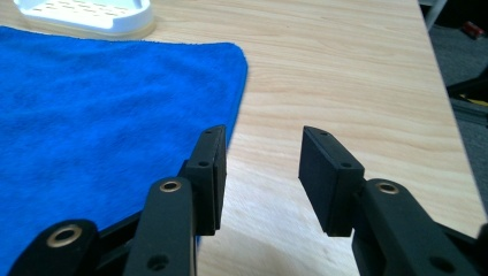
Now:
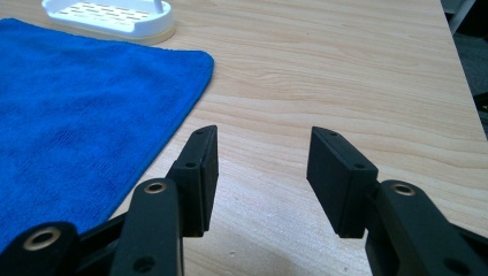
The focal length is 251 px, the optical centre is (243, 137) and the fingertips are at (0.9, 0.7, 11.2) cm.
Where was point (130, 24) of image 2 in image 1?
[108, 20]
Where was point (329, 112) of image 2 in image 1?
[309, 102]
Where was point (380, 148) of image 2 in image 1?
[358, 136]
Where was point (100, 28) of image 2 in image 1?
[76, 24]
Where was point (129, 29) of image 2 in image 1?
[107, 25]
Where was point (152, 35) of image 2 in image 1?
[132, 30]
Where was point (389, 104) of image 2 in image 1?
[366, 93]
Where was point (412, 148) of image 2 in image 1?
[388, 135]
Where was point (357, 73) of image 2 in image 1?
[336, 64]
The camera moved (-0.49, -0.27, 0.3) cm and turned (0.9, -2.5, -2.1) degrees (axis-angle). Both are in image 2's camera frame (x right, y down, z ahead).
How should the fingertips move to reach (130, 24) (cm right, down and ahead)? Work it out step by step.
Match in image 1: (108, 20)
Lens distortion: small
With the camera's turn undone = (108, 20) rotated by (-0.9, 2.5, 2.1) degrees = (127, 23)
Shift in x = 127 - 130 = -3 px, too small to triangulate
Depth: about 28.1 cm
Right of the camera: about -12.8 cm
Down from the camera: about -12.8 cm
From the fingertips = (right, down, depth) - fingertips = (-12.8, -12.8, 28.1) - (0.9, 0.7, 11.2) = (-13.7, -13.5, 16.9) cm
Between the fingers? no
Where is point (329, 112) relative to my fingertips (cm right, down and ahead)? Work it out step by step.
Match in image 1: (309, 102)
Lens distortion: small
With the camera's turn undone = (309, 102) rotated by (-0.9, 2.5, 2.1) degrees = (322, 108)
Shift in x = 322 - 329 = -7 px, too small to triangulate
Depth: about 20.1 cm
Right of the camera = (x - centre x) * depth / focal length = (329 - 243) * 20.1 / 251 = 6.9 cm
Down from the camera = (y - centre y) * depth / focal length = (112 - 137) * 20.1 / 251 = -2.0 cm
From the fingertips = (right, down, depth) - fingertips = (6.9, -2.0, 20.1) - (0.9, 0.7, 11.2) = (6.0, -2.7, 8.9) cm
Between the fingers? no
